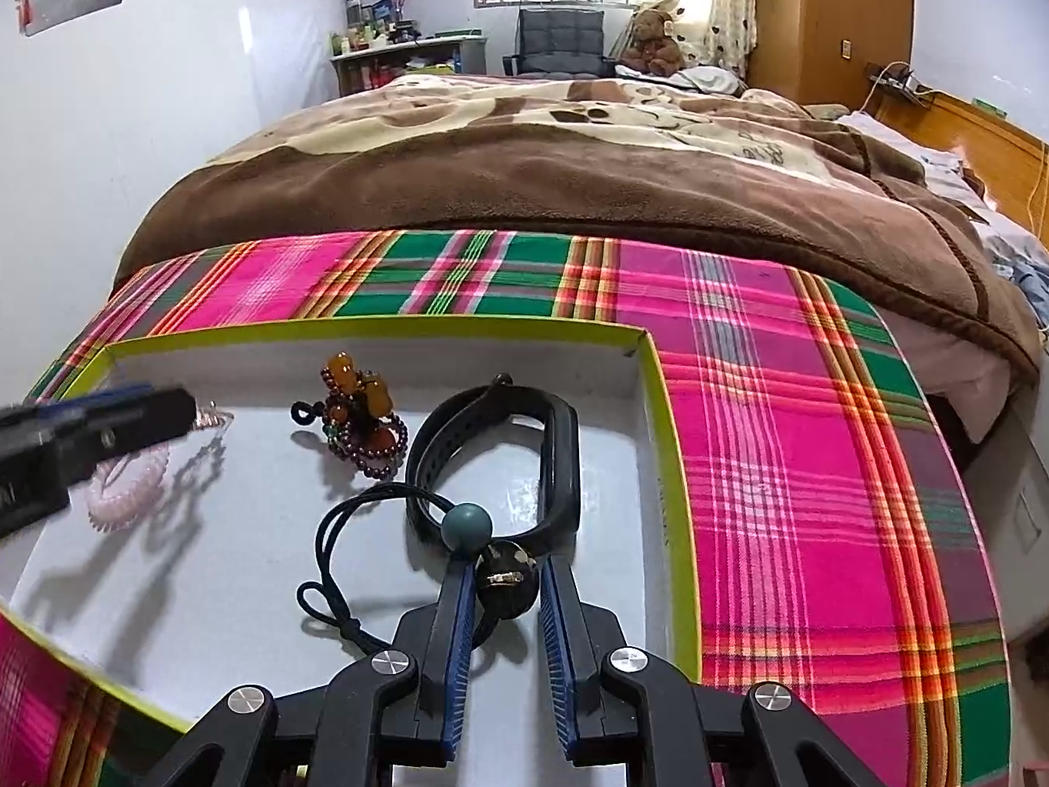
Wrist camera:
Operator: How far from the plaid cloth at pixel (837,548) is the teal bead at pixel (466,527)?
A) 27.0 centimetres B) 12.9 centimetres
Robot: B
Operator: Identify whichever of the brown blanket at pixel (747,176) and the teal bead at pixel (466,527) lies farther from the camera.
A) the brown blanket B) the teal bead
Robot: A
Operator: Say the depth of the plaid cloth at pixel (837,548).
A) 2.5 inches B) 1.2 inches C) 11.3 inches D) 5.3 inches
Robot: D
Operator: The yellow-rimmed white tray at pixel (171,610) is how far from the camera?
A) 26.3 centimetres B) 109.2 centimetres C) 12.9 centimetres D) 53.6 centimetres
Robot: C
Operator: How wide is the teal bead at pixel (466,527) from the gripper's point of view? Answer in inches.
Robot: 0.5 inches
